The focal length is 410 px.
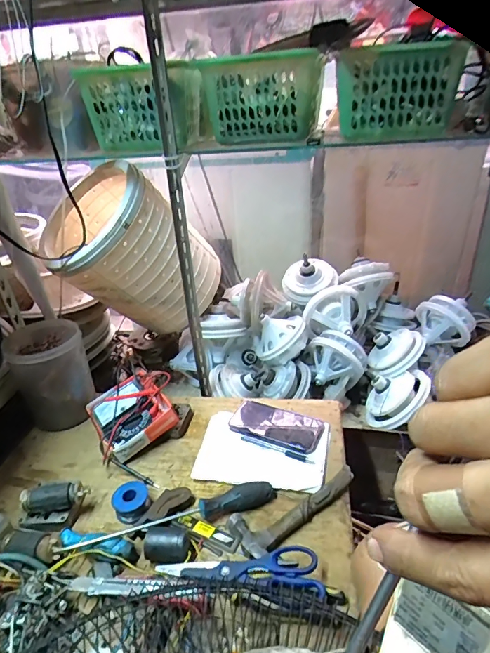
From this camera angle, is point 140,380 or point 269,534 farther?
point 140,380

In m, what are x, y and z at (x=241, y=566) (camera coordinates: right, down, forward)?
(-0.005, 0.306, 0.523)

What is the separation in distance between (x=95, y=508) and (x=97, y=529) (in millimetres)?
36

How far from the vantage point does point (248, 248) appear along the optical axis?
1412 millimetres

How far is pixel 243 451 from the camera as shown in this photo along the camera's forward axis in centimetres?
72.2

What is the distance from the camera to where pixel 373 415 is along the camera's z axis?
0.938 m

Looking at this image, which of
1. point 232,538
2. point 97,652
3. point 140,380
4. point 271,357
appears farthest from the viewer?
point 271,357

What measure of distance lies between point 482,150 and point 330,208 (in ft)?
1.493

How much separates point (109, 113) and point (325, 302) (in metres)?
0.631

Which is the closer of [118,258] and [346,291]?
[118,258]

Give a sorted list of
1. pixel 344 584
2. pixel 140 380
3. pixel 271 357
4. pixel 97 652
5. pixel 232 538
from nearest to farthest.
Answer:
pixel 97 652
pixel 344 584
pixel 232 538
pixel 140 380
pixel 271 357

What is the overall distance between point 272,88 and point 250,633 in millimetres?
752

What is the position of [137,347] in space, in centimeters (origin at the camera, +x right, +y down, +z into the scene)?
(-29.3, 5.6, 111.7)

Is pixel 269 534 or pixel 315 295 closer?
pixel 269 534

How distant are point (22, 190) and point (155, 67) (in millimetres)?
735

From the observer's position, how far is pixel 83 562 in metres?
0.569

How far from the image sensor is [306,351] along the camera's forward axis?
1067mm

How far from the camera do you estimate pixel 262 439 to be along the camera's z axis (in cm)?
72.4

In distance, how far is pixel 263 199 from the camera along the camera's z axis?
4.201ft

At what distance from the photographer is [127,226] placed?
2.610 feet

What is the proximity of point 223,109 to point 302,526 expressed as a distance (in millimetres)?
665

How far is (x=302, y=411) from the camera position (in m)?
0.792

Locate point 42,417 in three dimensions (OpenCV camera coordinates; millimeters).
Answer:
(-395, 177, 801)
